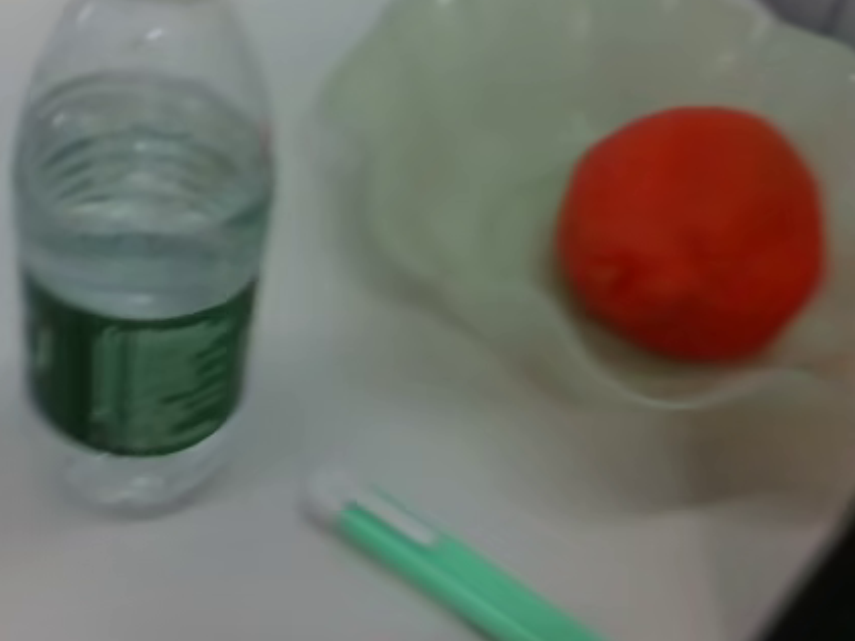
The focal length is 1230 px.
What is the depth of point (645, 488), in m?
0.369
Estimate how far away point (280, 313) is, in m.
0.397
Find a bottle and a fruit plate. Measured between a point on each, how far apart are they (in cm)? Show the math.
Bottle: pixel (141, 170), depth ≈ 26.2 cm
Fruit plate: pixel (462, 113), depth ≈ 46.6 cm
Gap across the image ≈ 9.3 cm
Depth gap = 46.6 - 26.2 = 20.4 cm
Total distance = √(gap across the image² + depth gap²) = √(9.3² + 20.4²) = 22.4 cm
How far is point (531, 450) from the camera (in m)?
0.372
